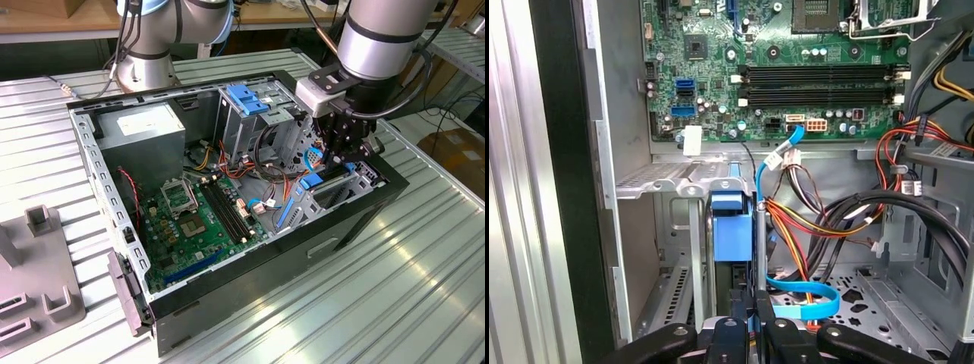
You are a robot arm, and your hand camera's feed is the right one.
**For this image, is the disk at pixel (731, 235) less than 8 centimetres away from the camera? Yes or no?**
No.

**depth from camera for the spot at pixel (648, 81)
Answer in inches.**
10.9

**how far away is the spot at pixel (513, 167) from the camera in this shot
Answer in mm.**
320

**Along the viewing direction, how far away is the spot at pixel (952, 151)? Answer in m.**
0.246

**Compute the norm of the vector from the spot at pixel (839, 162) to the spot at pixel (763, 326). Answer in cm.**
23.3

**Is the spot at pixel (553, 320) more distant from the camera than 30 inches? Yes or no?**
No.

